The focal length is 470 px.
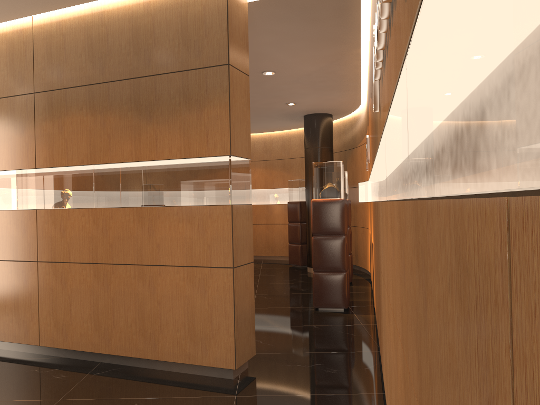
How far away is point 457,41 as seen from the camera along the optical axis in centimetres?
62

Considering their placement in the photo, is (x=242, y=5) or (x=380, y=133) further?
(x=242, y=5)

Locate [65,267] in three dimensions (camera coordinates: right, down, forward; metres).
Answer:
(-1.96, 0.62, 4.48)

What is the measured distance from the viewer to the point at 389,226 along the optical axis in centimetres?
225

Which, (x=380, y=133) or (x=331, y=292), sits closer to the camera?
(x=380, y=133)

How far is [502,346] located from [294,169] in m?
11.4

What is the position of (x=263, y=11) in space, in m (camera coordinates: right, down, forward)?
(-0.06, -1.85, 4.52)

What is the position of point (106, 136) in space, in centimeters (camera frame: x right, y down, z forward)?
(-150, -61, 428)

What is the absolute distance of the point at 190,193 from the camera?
3.97 meters

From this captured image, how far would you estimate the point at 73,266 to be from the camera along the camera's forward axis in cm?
444

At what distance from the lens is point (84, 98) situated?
173 inches

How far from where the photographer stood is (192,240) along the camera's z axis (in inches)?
156

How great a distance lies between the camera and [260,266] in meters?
11.0

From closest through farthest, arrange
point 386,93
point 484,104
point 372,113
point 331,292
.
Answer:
point 484,104
point 386,93
point 372,113
point 331,292

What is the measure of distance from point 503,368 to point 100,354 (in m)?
4.53

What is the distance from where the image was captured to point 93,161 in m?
4.35

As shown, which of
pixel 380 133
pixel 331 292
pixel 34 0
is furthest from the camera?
pixel 331 292

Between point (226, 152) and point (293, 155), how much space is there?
318 inches

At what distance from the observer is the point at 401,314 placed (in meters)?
1.63

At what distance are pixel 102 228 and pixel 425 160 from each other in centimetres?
385

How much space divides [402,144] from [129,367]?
362 cm

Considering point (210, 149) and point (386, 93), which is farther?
point (210, 149)

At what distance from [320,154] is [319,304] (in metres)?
4.15
